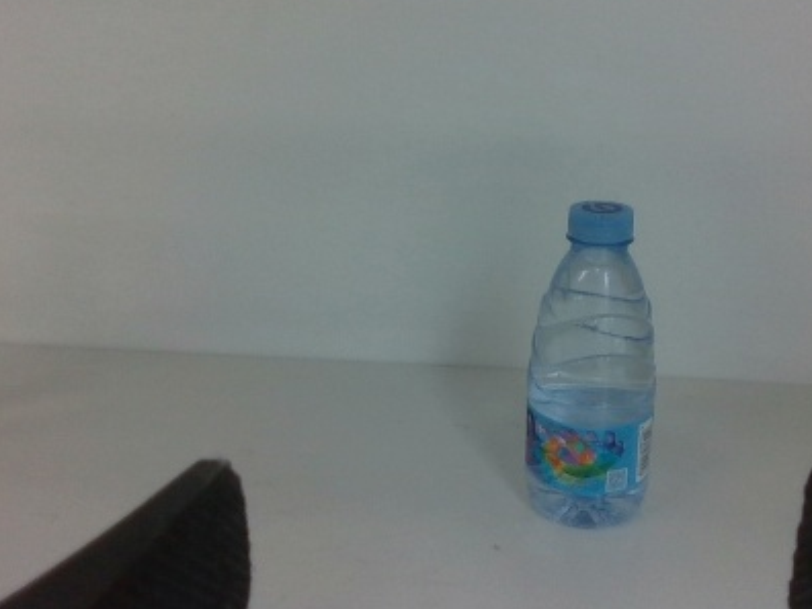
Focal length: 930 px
The gripper needs to line up with the blue cap seen at (599, 220); what side-to-side move does that take? Tell me briefly.
Estimate: 4.9 cm right.

Measured only along the gripper's pointing direction, how far away from the fingertips is the bottle seen at (591, 382)? Tell me briefly.
Still 31.2 cm.

Tell me the along-axis distance from the gripper's tips to the blue cap seen at (599, 220). Tell me briefly.
Roughly 32.0 cm.

Check whether the bottle seen at (591, 382) lies right of the TCP. True or false?
true

